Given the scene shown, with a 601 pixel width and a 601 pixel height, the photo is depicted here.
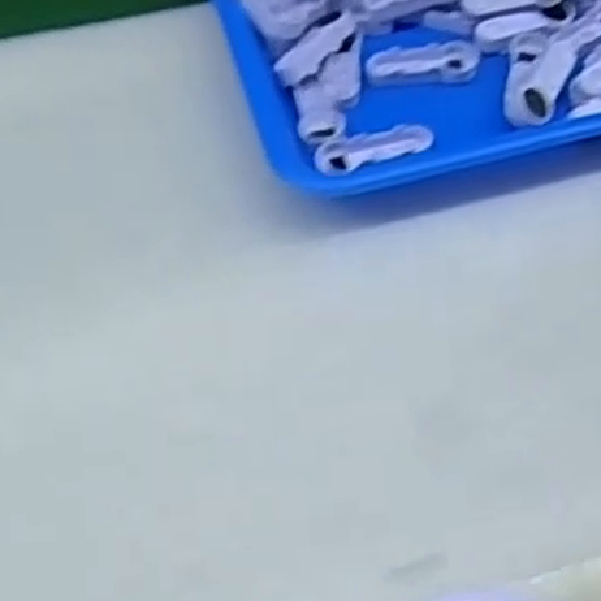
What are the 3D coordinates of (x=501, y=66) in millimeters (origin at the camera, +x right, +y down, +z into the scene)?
(96, -112, 474)

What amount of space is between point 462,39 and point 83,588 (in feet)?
1.108

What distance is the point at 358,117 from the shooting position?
1.504 ft

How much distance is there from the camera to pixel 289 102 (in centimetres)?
46.2

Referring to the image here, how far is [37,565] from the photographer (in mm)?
545

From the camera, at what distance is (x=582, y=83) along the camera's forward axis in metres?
0.453

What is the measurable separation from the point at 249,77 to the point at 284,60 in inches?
0.94

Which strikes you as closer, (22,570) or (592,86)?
(592,86)

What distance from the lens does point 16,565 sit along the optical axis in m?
0.539

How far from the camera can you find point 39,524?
54.2 centimetres

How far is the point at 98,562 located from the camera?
536 mm

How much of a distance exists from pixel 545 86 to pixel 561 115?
15 mm

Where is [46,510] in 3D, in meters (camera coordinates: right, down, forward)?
(-0.131, 0.109, 0.544)

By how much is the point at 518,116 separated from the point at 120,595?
0.314 metres

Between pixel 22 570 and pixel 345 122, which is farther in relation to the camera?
pixel 22 570

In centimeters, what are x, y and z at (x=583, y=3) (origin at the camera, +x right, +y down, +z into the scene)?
(14.0, -14.7, 48.8)

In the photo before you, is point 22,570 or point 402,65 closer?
point 402,65

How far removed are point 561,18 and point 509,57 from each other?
35 mm

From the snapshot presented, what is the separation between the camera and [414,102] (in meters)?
0.464

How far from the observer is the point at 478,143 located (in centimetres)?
44.1

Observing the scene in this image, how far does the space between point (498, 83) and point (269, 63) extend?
107 millimetres
